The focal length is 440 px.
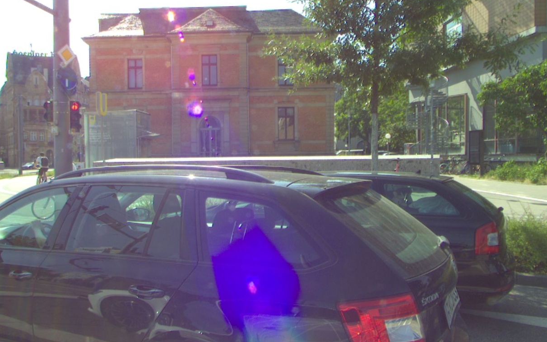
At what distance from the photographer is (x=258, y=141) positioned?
36173mm

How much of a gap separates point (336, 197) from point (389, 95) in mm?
6303

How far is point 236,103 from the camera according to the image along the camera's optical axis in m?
35.2

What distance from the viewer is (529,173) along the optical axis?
23339 millimetres

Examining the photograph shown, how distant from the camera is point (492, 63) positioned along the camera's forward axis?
702cm

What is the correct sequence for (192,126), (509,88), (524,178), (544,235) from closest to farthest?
(544,235) < (524,178) < (509,88) < (192,126)

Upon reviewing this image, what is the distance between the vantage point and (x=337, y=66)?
8340mm

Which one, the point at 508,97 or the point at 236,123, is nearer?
the point at 508,97

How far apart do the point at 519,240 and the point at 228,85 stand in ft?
99.0

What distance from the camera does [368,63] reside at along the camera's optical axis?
24.4 ft

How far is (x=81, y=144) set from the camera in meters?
22.9

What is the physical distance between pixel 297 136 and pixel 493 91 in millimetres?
15165

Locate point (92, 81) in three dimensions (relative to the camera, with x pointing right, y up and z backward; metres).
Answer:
(-14.88, 7.06, -34.82)

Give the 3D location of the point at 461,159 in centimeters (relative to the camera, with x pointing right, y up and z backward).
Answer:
(1312, 78, -3325)

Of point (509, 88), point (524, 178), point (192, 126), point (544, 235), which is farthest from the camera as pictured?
point (192, 126)

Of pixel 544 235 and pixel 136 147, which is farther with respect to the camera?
pixel 136 147

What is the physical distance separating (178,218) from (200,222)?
44 centimetres

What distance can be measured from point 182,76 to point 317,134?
11.8 metres

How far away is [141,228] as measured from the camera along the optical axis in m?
4.11

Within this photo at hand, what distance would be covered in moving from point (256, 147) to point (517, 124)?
696 inches

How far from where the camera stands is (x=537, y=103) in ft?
77.7

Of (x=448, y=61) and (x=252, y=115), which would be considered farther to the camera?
(x=252, y=115)

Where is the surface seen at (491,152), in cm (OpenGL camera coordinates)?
(1401, 117, -3096)
